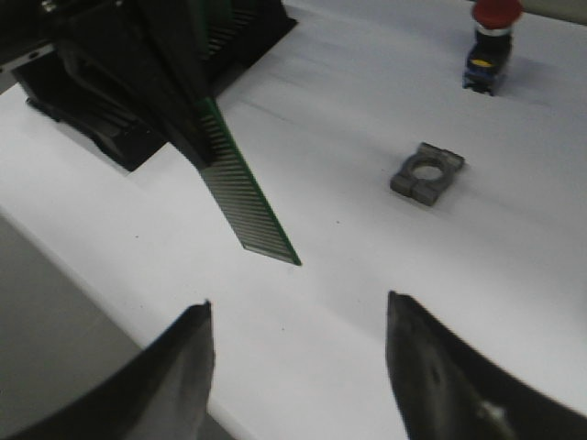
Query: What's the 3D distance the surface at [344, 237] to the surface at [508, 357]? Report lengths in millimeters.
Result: 139
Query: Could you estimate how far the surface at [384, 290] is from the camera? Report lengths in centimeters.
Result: 33
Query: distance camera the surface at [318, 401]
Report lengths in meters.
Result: 0.29
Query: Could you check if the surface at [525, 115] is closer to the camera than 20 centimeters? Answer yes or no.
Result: no
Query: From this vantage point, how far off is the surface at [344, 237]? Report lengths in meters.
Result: 0.36
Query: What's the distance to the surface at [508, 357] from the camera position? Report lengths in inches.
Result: 11
